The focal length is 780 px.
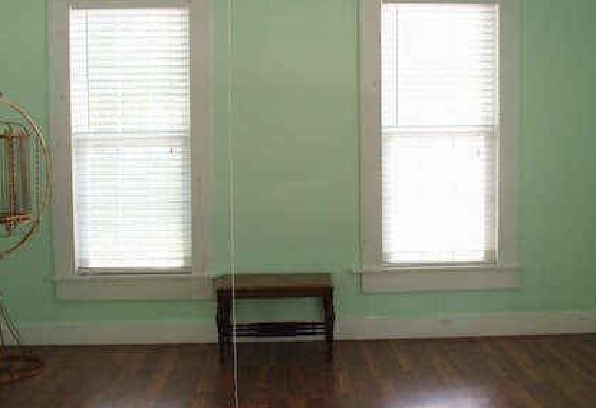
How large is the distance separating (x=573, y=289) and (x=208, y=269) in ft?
8.11

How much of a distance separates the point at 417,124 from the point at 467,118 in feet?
1.12

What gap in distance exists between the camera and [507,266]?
5143 mm

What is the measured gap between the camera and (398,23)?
16.6 feet

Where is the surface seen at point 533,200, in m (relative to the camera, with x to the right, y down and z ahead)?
(1.59, -0.02, 5.15)

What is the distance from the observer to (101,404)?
13.4ft

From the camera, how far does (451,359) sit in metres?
4.68

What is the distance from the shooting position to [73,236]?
5.17 meters

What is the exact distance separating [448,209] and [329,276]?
922 millimetres

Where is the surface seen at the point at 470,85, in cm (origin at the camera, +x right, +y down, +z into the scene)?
(114, -78, 510)

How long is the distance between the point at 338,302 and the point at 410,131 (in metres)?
1.23

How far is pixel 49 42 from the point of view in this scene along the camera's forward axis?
5.10 metres

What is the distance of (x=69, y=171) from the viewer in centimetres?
514

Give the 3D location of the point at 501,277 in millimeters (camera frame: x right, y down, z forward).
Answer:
(1376, 499, 5163)

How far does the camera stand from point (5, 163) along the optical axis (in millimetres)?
5037

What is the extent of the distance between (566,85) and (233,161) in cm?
227

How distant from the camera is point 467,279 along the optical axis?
203 inches

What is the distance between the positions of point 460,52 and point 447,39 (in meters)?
0.12
